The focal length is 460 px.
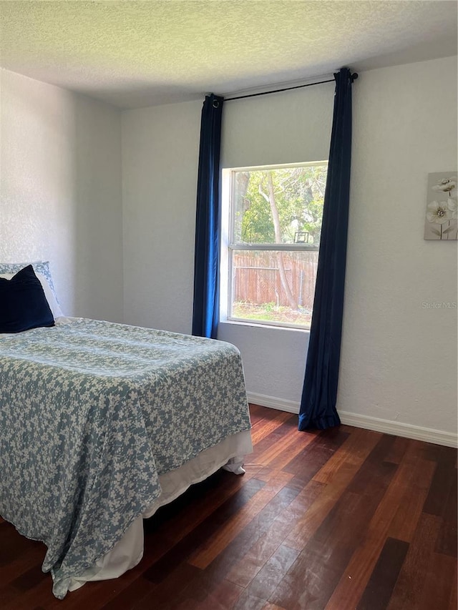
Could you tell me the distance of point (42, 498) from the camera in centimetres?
192

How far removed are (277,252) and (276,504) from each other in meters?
1.98

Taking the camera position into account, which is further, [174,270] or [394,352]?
[174,270]

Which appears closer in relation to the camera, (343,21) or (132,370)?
(132,370)

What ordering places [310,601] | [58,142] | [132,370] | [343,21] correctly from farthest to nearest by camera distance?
[58,142] → [343,21] → [132,370] → [310,601]

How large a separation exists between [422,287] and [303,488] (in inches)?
60.6

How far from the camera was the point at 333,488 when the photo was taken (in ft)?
8.14

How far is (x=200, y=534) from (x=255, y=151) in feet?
8.93

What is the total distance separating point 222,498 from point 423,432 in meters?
1.56

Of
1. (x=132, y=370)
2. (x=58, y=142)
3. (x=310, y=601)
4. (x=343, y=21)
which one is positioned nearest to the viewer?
(x=310, y=601)

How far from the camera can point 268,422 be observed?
340 cm

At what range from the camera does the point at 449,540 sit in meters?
2.05

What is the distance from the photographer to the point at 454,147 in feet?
9.39

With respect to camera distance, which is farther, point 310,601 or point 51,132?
point 51,132

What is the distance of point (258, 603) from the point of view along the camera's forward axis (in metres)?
1.67

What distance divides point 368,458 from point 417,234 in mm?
1492

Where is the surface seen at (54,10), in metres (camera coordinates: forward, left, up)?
(2.31, 0.89, 1.50)

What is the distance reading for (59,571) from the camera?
1.76 metres

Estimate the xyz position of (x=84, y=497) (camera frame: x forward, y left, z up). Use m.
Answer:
(1.76, 0.56, -0.75)

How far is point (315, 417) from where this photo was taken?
3.31 meters

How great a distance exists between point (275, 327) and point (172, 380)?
5.77 feet

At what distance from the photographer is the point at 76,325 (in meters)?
3.05

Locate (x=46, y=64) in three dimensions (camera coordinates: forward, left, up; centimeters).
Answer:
(307, 123, 162)
